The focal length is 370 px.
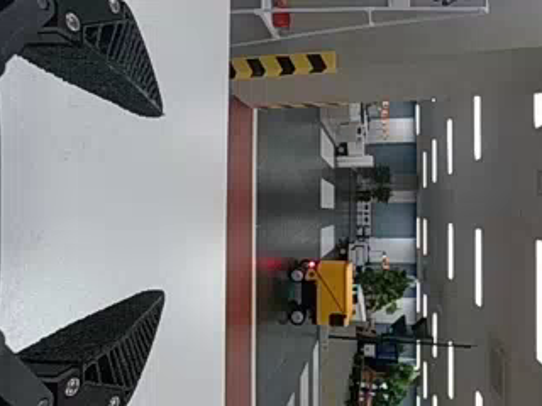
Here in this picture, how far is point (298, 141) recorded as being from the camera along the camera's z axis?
16.458 ft

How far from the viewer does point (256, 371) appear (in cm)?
335.6

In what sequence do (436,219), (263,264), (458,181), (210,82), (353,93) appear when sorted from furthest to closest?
(436,219) → (458,181) → (263,264) → (353,93) → (210,82)

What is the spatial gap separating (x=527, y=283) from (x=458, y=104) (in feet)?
15.373

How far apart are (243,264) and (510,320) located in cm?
376.1

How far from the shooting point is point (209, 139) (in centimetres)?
54.8

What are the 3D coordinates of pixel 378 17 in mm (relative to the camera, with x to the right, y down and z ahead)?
(623, -1074, 2061)

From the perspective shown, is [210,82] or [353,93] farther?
[353,93]

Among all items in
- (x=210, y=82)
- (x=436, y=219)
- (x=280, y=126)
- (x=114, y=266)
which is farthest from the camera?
(x=436, y=219)

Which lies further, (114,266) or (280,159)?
(280,159)

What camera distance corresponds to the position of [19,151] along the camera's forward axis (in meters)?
0.282

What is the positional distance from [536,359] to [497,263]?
160.9 cm

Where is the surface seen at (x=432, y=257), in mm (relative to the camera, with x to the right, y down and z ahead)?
(4570, 1555, 9972)

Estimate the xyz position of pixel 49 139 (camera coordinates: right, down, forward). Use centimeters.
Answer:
(-17.3, -5.0, 30.5)

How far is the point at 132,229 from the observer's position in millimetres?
397

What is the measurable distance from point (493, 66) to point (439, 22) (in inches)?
17.78

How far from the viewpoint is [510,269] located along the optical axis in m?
4.489

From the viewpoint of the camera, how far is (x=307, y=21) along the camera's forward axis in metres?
2.169

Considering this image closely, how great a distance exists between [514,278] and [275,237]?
10.195ft

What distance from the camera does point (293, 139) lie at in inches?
188.79

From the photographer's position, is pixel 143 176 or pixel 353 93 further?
pixel 353 93

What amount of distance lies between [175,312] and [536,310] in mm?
4540

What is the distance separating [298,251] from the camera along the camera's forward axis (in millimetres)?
5018
